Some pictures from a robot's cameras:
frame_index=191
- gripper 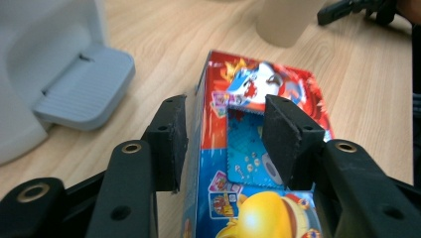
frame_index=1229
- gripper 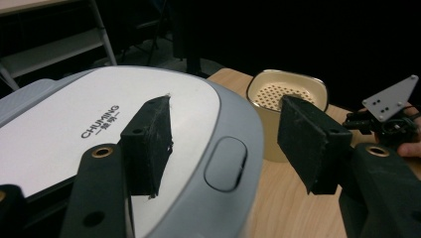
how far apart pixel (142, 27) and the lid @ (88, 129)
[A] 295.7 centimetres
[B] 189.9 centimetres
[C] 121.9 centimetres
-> [B] 189.9 centimetres
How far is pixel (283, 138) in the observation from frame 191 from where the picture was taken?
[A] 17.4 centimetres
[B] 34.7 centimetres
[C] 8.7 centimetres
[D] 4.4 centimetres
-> [C] 8.7 centimetres
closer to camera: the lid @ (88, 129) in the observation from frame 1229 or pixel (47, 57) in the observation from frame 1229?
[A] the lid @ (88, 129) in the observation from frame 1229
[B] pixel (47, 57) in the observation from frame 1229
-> [A] the lid @ (88, 129) in the observation from frame 1229
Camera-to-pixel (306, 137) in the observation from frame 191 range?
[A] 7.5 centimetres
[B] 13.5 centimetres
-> [A] 7.5 centimetres
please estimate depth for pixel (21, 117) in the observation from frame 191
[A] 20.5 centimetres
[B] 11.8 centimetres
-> [B] 11.8 centimetres
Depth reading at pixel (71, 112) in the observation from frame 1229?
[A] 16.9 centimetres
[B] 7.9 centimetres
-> [A] 16.9 centimetres
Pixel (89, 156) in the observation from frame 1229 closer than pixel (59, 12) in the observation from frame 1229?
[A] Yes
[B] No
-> [A] Yes
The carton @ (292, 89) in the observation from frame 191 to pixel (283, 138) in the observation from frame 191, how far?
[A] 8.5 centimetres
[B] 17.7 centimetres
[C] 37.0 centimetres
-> [A] 8.5 centimetres
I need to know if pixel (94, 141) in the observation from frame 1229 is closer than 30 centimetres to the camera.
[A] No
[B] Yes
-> [B] Yes
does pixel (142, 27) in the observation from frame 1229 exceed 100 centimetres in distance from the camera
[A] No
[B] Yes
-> [B] Yes
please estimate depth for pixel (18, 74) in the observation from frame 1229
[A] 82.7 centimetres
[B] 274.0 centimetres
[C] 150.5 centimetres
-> [C] 150.5 centimetres
